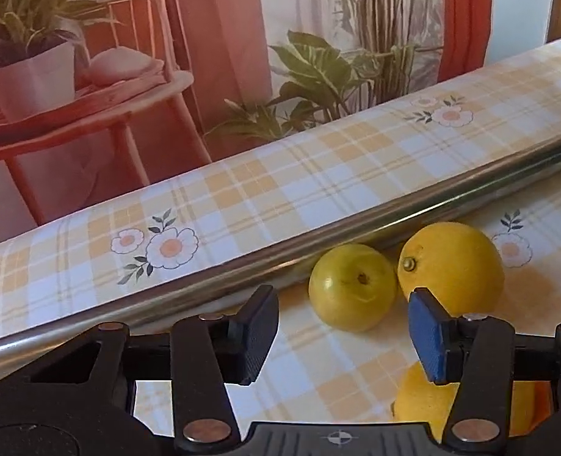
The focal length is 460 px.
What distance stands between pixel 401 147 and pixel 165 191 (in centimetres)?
18.9

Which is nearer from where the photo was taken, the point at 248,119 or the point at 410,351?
the point at 410,351

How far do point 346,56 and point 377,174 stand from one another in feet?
1.15

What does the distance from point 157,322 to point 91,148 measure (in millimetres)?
430

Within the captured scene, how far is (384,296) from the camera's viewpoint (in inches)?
8.58

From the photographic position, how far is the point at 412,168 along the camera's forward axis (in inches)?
12.80

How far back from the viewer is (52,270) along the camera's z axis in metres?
0.30

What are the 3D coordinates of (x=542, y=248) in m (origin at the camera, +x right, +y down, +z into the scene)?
(0.162, 0.016, 0.251)

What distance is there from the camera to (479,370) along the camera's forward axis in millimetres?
75

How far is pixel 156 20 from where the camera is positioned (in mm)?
509

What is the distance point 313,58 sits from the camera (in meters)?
0.60

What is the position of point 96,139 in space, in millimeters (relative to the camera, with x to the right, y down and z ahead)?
(-256, -115, 584)

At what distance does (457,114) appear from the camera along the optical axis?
37.0cm

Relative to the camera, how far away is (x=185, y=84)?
0.58 m

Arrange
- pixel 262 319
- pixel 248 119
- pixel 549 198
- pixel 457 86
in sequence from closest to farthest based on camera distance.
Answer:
pixel 262 319 → pixel 549 198 → pixel 457 86 → pixel 248 119

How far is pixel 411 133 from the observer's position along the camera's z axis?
357mm

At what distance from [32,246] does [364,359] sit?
0.878 ft

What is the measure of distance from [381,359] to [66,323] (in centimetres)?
17.3

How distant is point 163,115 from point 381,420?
50.9cm

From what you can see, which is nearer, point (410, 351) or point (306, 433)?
point (306, 433)

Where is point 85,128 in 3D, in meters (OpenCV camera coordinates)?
(-0.268, -0.128, 0.570)

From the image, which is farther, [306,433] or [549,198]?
[549,198]

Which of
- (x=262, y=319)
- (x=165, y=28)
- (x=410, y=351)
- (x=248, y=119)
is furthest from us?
(x=248, y=119)
